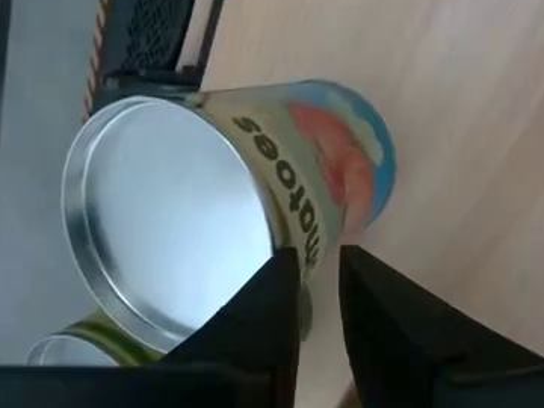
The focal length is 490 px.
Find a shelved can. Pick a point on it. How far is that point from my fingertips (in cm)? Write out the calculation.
Where the fingertips would meet: pixel (314, 268), depth: about 11.0 cm
Shelved can: pixel (215, 177), depth: about 12.8 cm
Forward = object depth - fingertip depth = 12.8 - 11.0 = 1.8 cm
Right of the fingertips: about -2.4 cm
Down from the fingertips: about -2.1 cm
Distance = sqrt(forward^2 + right^2 + down^2) = sqrt(1.8^2 + (-2.4)^2 + (-2.1)^2) = 3.7 cm
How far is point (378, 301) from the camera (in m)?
0.076
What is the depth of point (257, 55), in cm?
20.8
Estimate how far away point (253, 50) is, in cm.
20.9
